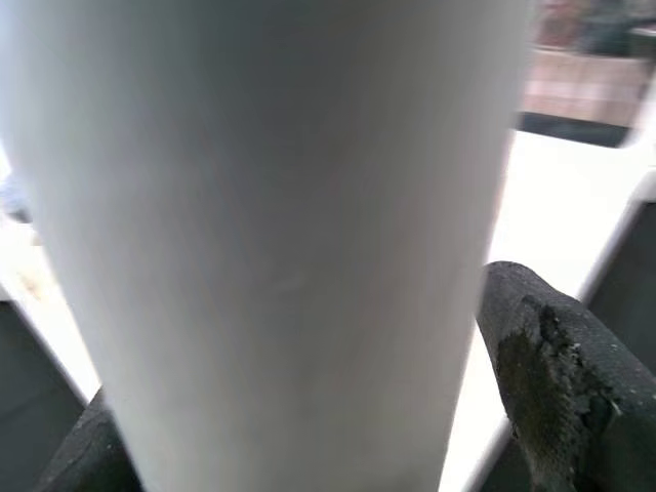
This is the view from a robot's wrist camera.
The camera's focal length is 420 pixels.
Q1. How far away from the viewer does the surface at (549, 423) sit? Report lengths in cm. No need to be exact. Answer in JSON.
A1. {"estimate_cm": 6}

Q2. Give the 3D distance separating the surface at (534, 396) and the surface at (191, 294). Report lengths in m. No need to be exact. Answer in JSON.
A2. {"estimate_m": 0.05}

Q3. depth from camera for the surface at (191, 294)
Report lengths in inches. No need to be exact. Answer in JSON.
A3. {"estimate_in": 2}

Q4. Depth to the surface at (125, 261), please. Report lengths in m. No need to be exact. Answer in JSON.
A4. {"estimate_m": 0.05}

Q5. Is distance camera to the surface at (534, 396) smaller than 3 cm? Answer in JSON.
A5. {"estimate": false}

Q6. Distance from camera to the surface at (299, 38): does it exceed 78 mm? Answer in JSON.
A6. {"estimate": false}

